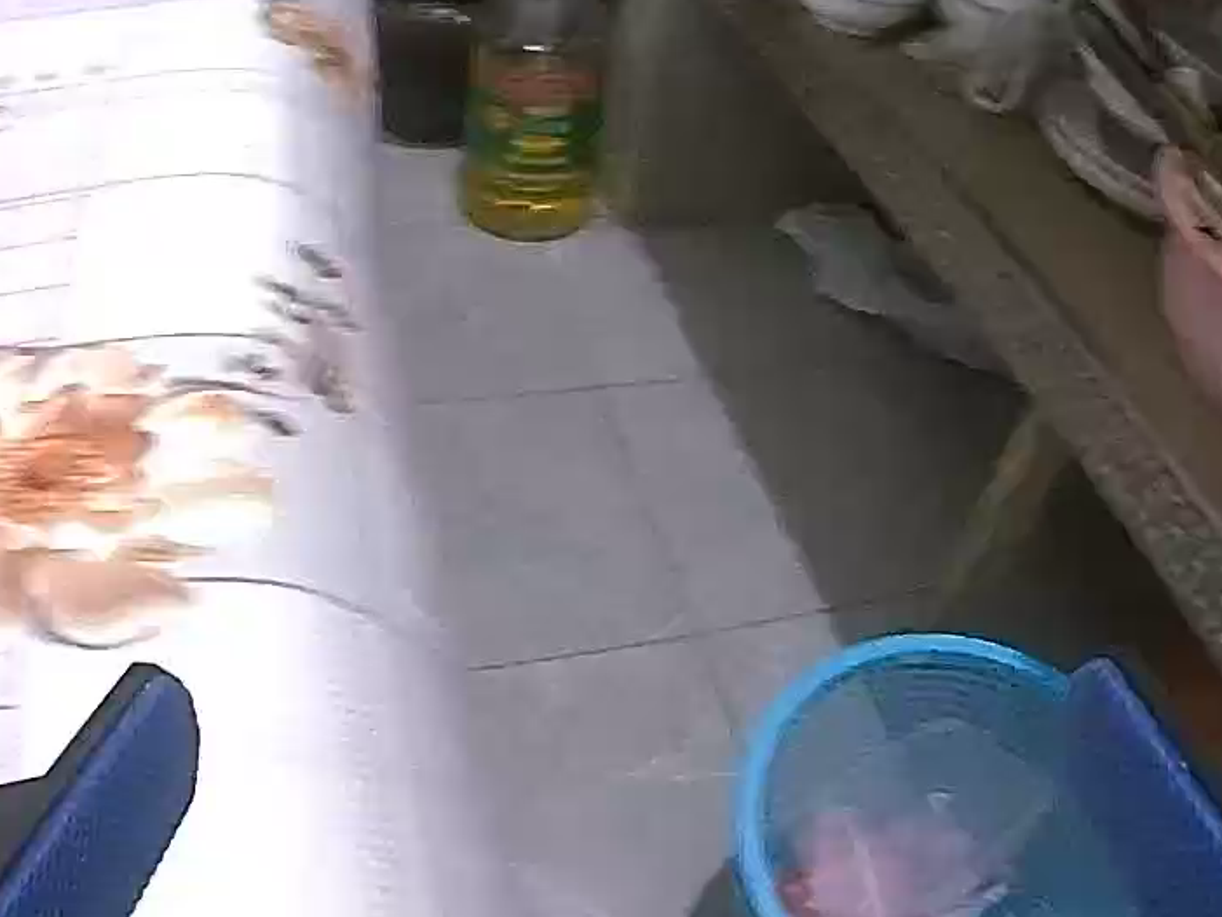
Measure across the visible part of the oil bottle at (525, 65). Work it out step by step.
Physical size ≈ 13.8 cm
Edge pixels: (473, 61), (602, 72)
Apparent size = sqrt((602 - 473)^2 + (72 - 61)^2) = 129 px
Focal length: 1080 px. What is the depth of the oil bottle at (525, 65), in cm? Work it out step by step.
Distance = focal length * physical size / apparent size = 1080 * 13.8 / 129 = 115.5 cm
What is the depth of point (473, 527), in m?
0.888
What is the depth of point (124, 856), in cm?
8.5
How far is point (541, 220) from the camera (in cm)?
119.4
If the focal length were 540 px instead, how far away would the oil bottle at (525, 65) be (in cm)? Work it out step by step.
Distance = focal length * physical size / apparent size = 540 * 13.8 / 129 = 57.8 cm
